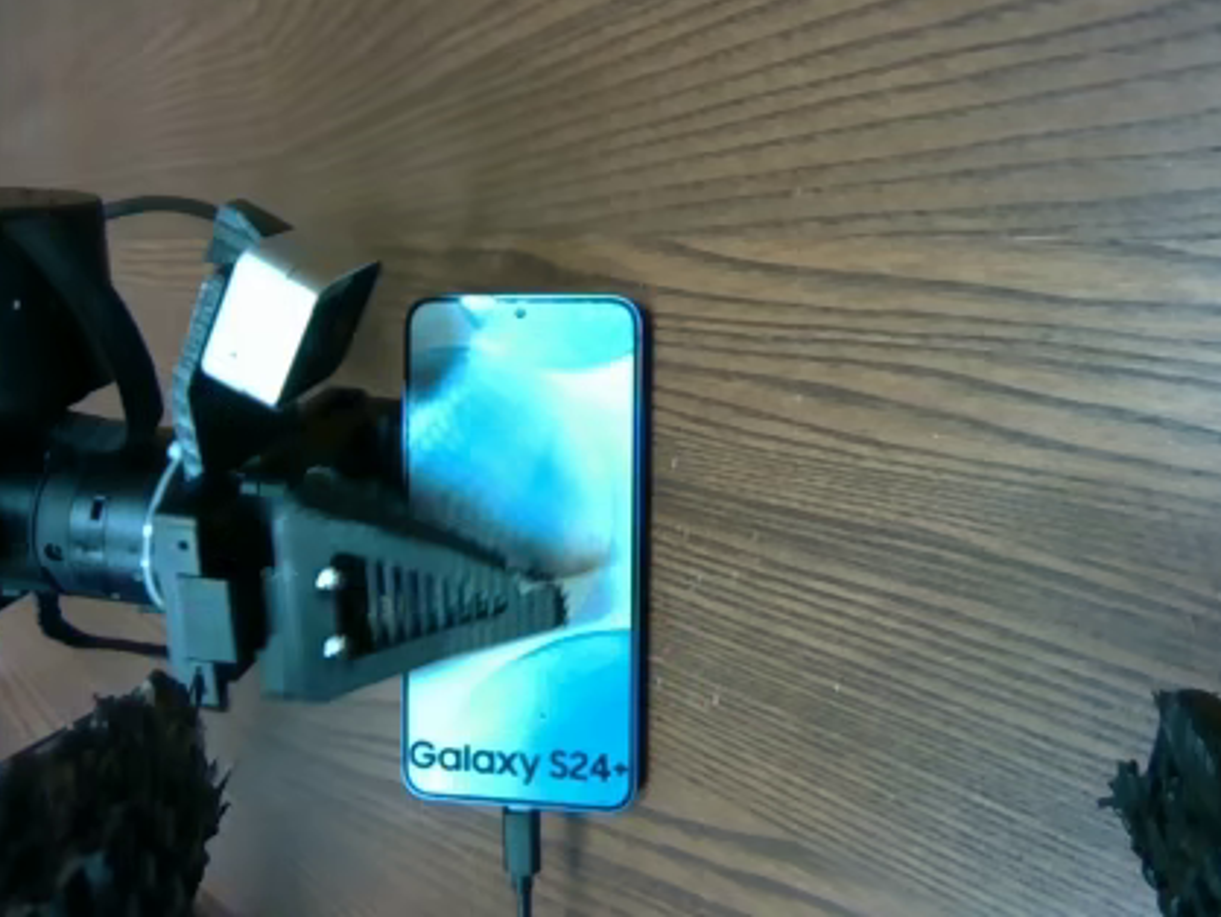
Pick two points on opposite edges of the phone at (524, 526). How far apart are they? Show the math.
Physical size ~ 15.9 cm
Edges: (524, 296), (524, 804)
Size in the image = 804 - 296 = 508 px
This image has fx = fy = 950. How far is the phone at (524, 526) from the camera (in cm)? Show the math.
Depth = focal length * physical size / size in the image = 950 * 15.9 / 508 = 29.7 cm
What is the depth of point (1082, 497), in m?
0.21
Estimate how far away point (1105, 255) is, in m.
0.21
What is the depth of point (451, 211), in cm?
36.0
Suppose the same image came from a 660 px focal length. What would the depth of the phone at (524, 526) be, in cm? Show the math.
Depth = focal length * physical size / size in the image = 660 * 15.9 / 508 = 20.7 cm
